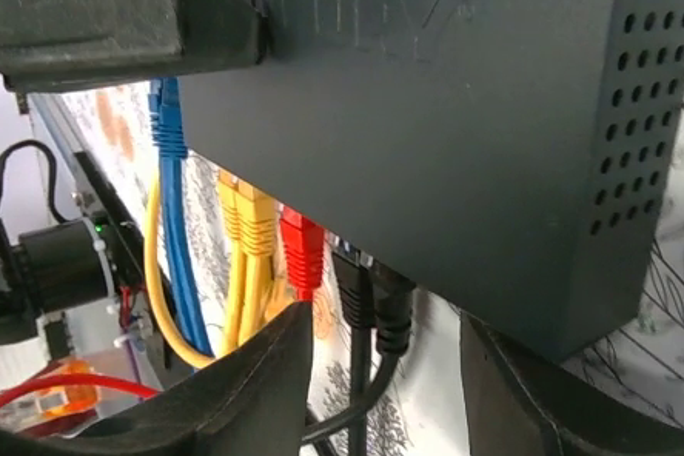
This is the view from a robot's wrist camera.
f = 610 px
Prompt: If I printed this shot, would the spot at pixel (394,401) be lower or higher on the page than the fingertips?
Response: Lower

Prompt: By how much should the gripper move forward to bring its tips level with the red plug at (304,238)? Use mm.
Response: 38 mm

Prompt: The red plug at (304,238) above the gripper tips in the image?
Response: Yes

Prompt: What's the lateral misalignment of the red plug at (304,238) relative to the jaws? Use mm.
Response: Left: 26 mm

